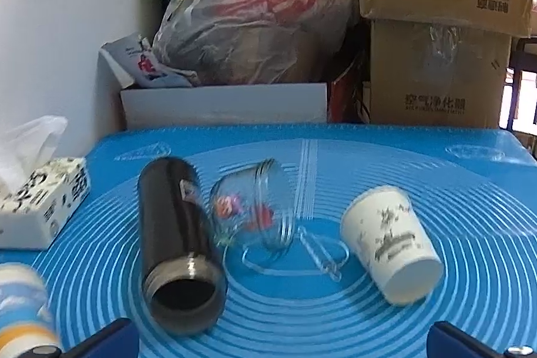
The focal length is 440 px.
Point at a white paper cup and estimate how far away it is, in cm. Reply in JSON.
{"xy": [390, 244], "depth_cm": 32.1}
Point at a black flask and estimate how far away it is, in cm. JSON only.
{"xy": [178, 247], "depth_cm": 31.1}
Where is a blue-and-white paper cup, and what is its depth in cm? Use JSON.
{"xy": [11, 311], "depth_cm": 25.6}
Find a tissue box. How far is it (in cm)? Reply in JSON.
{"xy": [40, 203], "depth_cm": 40.0}
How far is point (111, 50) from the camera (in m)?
0.654
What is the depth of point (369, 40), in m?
0.712
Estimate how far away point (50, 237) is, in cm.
41.8
